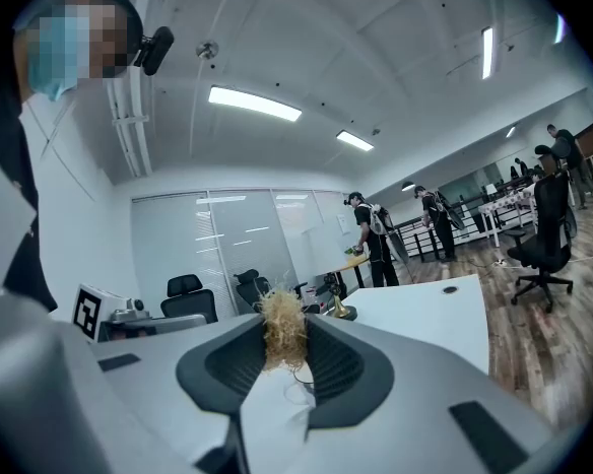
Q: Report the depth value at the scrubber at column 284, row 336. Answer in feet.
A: The scrubber at column 284, row 336 is at a depth of 0.3 ft.
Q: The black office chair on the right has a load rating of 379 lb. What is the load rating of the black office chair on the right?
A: The chair's load rating is 379 lb.
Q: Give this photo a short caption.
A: Gripper holding straw-like fibres
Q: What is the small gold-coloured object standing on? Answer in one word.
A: Table
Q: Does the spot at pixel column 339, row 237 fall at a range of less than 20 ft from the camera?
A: Yes
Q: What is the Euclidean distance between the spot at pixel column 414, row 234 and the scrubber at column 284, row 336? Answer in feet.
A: A string stretched from the spot at pixel column 414, row 234 to the scrubber at column 284, row 336 would measure 13.7 ft.
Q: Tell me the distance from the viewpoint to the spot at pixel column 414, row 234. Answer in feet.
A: The spot at pixel column 414, row 234 sits 10.4 ft from the camera.
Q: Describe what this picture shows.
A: A gripper holds a clump of straw-coloured fibres in a bright office-like room, with a masked person close by and other people standing near tables in the background.
